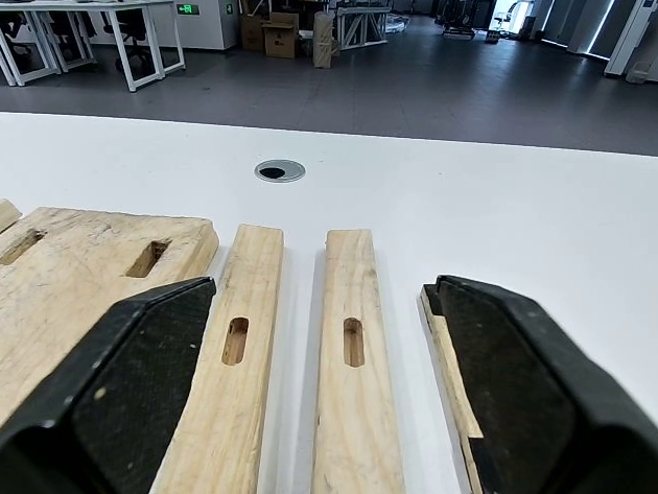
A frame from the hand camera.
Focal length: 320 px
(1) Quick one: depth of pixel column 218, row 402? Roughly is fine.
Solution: 0.14 m
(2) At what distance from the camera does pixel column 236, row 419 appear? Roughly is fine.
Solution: 0.13 m
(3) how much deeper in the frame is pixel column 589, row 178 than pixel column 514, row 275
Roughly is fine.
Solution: 0.15 m
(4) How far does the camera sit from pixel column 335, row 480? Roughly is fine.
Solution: 0.12 m
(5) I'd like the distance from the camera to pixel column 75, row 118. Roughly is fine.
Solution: 0.47 m
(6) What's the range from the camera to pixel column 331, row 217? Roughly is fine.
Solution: 0.31 m
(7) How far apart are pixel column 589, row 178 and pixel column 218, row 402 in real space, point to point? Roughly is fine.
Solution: 0.48 m
